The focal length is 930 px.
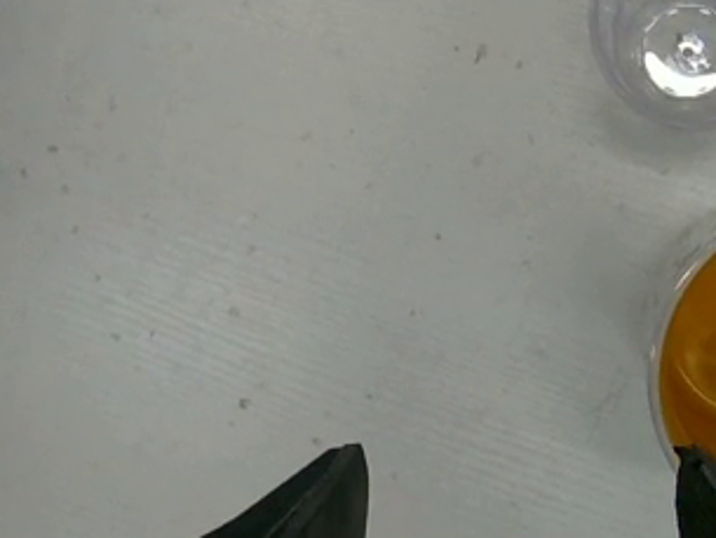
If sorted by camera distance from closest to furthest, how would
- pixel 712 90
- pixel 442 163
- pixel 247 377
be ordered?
pixel 712 90, pixel 442 163, pixel 247 377

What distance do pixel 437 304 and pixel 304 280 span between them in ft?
0.169

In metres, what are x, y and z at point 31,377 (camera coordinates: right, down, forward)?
(-0.127, 0.043, 0.389)

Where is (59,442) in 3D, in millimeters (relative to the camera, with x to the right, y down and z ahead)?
(-116, 69, 388)

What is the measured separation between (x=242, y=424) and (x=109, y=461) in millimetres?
58

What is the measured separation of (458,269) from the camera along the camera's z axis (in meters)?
0.338

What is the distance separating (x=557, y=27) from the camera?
32.3 centimetres

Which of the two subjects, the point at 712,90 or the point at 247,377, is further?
the point at 247,377

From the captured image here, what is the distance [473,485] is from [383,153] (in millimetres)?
127

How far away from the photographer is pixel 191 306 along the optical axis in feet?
1.208

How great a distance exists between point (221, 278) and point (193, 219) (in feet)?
0.080

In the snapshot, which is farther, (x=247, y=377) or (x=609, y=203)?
(x=247, y=377)

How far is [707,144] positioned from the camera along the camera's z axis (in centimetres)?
31.0

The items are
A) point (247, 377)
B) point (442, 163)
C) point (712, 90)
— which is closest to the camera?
point (712, 90)

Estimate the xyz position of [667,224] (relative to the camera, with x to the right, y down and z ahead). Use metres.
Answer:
(0.109, -0.016, 0.315)

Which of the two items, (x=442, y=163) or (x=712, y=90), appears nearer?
(x=712, y=90)

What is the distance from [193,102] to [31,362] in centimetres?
12.2

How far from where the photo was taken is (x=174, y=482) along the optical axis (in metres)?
0.375

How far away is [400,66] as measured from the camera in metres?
0.339

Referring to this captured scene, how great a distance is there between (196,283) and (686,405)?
188mm

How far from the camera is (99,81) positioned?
37.2 cm

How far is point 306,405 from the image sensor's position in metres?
0.358

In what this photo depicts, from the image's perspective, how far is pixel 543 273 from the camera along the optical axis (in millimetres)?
329
